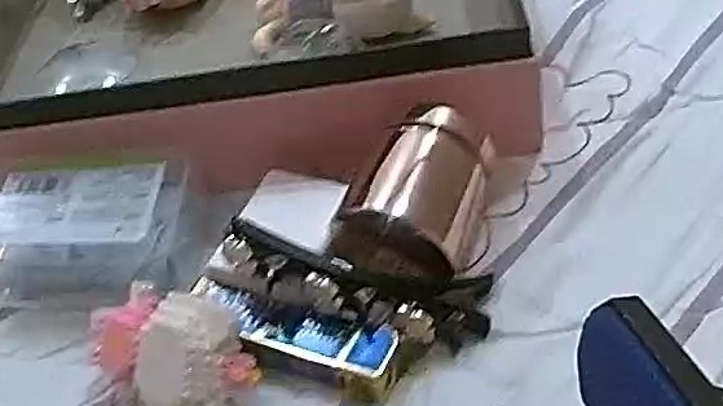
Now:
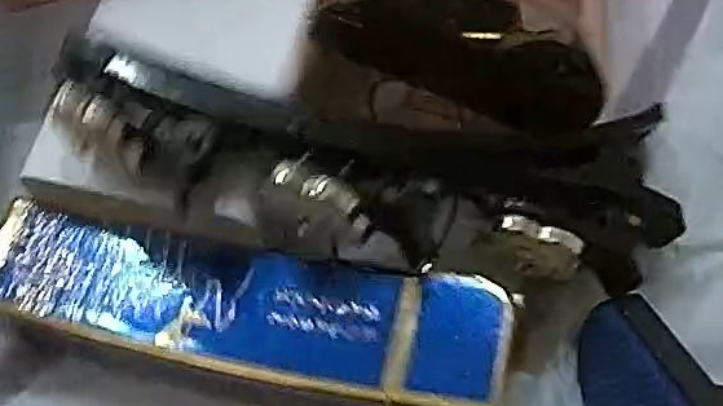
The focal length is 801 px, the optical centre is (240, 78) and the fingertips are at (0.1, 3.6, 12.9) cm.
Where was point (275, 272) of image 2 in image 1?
[303, 318]
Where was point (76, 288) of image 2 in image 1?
[222, 314]
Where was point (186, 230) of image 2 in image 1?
[270, 298]
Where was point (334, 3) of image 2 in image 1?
[343, 213]
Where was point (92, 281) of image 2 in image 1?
[228, 312]
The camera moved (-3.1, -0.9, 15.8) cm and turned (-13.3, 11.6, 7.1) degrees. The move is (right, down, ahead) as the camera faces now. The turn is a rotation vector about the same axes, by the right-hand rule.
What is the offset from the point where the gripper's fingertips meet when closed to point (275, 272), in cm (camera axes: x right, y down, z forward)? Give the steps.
Match in image 1: (303, 318)
Lens distortion: too large to triangulate
Depth ~ 10.8 cm
Right of the camera = (x - centre x) * depth / focal length = (275 - 240) * 10.8 / 801 = 0.5 cm
Down from the camera = (y - centre y) * depth / focal length = (272 - 78) * 10.8 / 801 = 2.6 cm
From the fingertips = (right, down, depth) - fingertips = (0.5, 2.6, 10.8) - (0.1, 3.6, 12.9) = (0.4, -1.0, -2.1) cm
Between the fingers? maybe
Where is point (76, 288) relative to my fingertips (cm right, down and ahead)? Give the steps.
Match in image 1: (222, 314)
Lens distortion: small
Corrected for the turn = (222, 314) rotated by (13.3, -11.6, -7.1) degrees = (78, 135)
Disparity in y = 135 - 288 = -153 px
Pixels from centre = 135 - 78 = 57 px
Depth = (focal length * move down - pixels from centre * move ahead) / disparity = (801 * (-0.9) - 57 * 15.8) / (-153) = (-720.9 - 900.6) / (-153) = -1621.5 / (-153) = 10.6 cm
Right of the camera ~ -2.3 cm
Down from the camera ~ 2.9 cm
From the fingertips = (right, down, depth) - fingertips = (-2.3, 2.9, 10.6) - (0.1, 3.6, 12.9) = (-2.4, -0.7, -2.3) cm
Between the fingers? maybe
